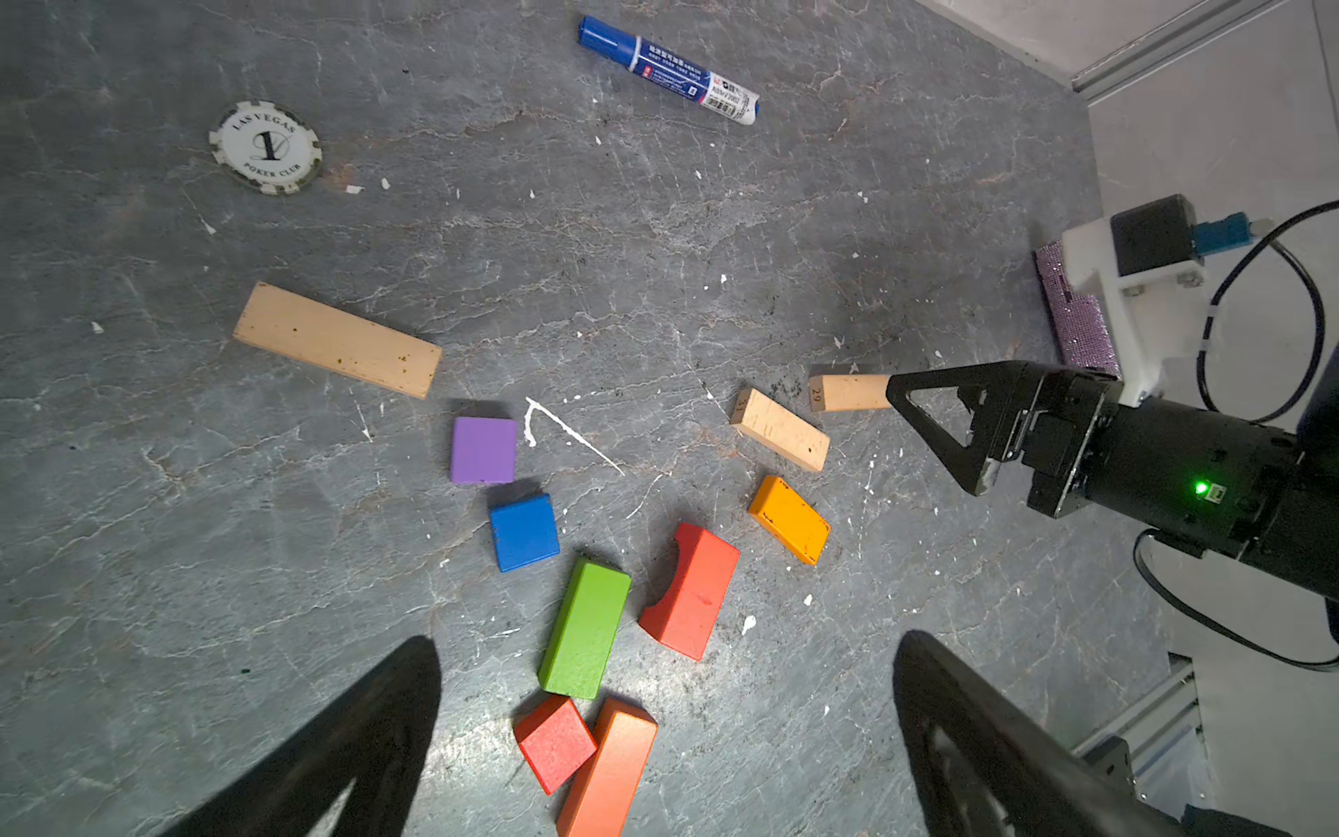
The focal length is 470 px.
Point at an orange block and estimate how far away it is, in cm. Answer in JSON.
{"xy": [597, 806], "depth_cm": 24.1}
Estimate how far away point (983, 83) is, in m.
0.516
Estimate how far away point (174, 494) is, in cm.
19.1
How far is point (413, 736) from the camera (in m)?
0.085
